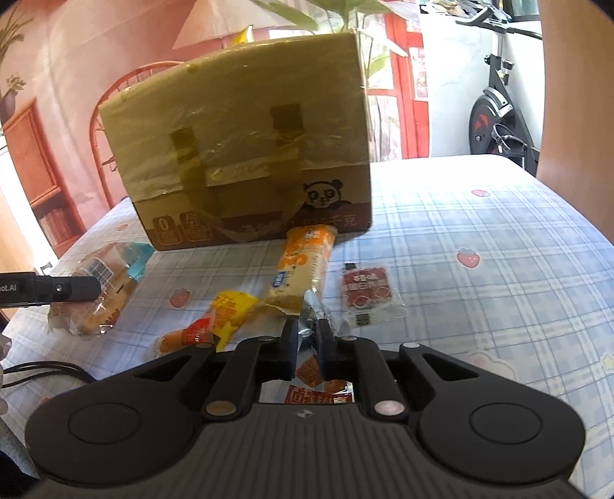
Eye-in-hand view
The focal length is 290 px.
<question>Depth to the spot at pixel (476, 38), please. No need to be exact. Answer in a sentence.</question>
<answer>The spot at pixel (476, 38) appears at a camera distance of 102 centimetres.</answer>
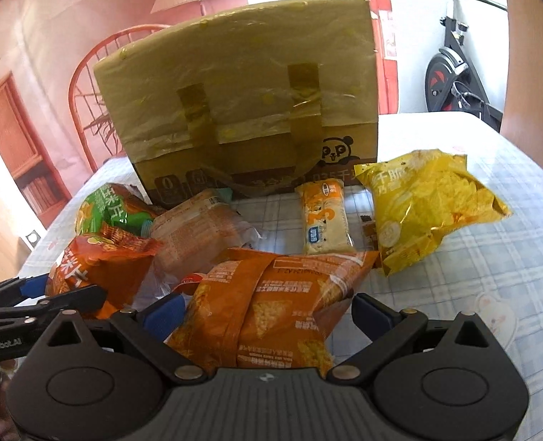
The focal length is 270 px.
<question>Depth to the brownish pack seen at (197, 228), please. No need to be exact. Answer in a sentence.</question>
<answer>The brownish pack seen at (197, 228) appears at a camera distance of 24 centimetres.</answer>
